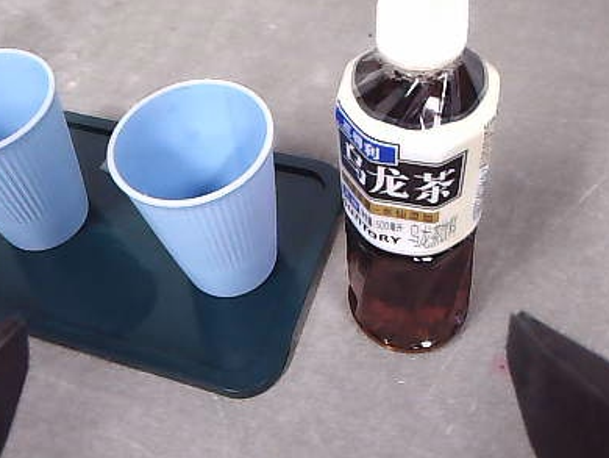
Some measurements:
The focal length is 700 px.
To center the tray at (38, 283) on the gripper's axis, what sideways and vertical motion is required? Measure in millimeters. It's 139 mm left and 147 mm down.
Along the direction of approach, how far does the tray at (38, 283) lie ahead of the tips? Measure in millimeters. Around 269 mm to go.
